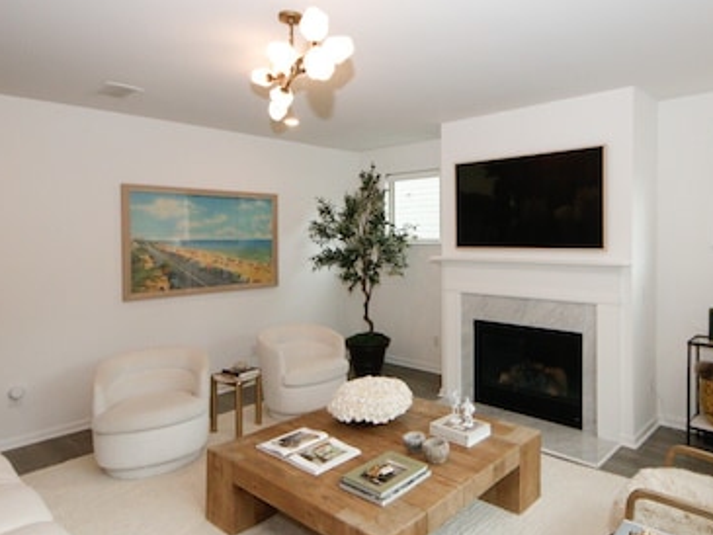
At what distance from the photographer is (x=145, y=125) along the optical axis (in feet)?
17.0

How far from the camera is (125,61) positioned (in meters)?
3.62

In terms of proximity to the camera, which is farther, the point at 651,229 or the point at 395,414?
the point at 651,229

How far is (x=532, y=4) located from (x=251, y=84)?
216 centimetres

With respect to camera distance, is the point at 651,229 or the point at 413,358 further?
the point at 413,358

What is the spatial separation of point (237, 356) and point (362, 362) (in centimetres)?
132

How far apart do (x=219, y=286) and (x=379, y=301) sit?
2.00m

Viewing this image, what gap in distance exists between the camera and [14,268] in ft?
14.9

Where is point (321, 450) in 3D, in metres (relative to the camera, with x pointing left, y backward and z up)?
(0.17, -2.77, -0.97)

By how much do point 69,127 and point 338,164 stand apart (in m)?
2.86

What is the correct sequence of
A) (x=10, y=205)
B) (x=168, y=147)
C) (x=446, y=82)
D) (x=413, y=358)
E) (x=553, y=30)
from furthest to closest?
(x=413, y=358) > (x=168, y=147) > (x=10, y=205) > (x=446, y=82) > (x=553, y=30)

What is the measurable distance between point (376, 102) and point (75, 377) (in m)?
3.39

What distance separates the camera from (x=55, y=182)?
15.5ft

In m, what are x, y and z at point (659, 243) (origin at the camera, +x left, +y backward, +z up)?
(-2.49, -4.11, 0.20)

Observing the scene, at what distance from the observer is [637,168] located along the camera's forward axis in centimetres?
381

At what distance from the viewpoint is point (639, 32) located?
2833 millimetres

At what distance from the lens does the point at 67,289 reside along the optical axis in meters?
4.77

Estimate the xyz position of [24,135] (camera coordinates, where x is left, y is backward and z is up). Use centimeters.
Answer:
(249, -458, 97)

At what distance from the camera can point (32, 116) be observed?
4.61m

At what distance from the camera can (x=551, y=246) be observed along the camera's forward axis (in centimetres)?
425

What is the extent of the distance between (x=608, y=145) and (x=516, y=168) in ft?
2.59

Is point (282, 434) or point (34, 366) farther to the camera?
point (34, 366)

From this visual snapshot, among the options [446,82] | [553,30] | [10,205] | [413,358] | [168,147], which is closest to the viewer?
[553,30]
